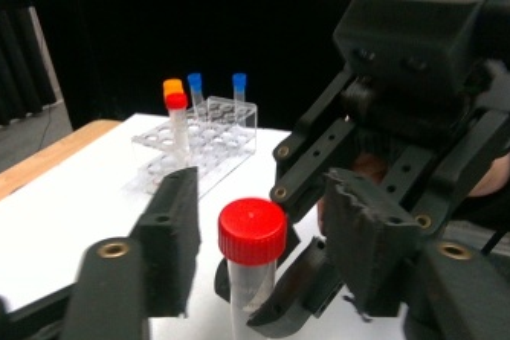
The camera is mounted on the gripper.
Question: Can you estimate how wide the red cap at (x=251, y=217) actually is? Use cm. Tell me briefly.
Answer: Measured across, the red cap at (x=251, y=217) comes to 2.0 cm.

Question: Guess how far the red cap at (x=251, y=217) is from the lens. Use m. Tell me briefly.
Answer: The depth of the red cap at (x=251, y=217) is 0.105 m.

